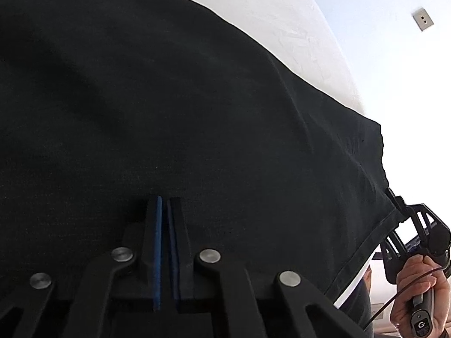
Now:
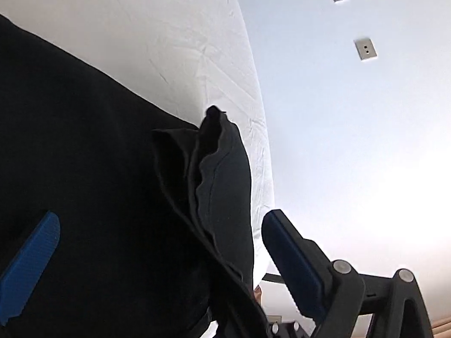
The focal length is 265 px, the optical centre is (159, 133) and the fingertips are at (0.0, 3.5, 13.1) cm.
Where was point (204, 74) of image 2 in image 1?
[315, 58]
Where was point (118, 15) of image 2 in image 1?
[250, 13]
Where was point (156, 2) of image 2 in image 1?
[265, 2]
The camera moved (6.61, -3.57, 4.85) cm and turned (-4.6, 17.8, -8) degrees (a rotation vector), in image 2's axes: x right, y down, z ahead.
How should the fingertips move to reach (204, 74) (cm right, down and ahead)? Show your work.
Same point in image 1: (315, 58)
Lens distortion: too large to triangulate
Depth by eye ≈ 28.9 cm
Right of the camera ≈ 5.1 cm
Down from the camera ≈ -6.7 cm
Offset = (right, down, depth) − fingertips = (5.1, -6.7, 28.9) − (0.0, 3.5, 13.1) = (5.1, -10.2, 15.8) cm
Would closing now pinch that exact spot? no
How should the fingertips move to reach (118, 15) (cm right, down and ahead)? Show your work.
Same point in image 1: (250, 13)
Lens distortion: too large to triangulate
Depth by eye ≈ 19.4 cm
Right of the camera ≈ -3.2 cm
Down from the camera ≈ -9.4 cm
Offset = (right, down, depth) − fingertips = (-3.2, -9.4, 19.4) − (0.0, 3.5, 13.1) = (-3.2, -12.9, 6.3) cm
Would closing now pinch that exact spot? no
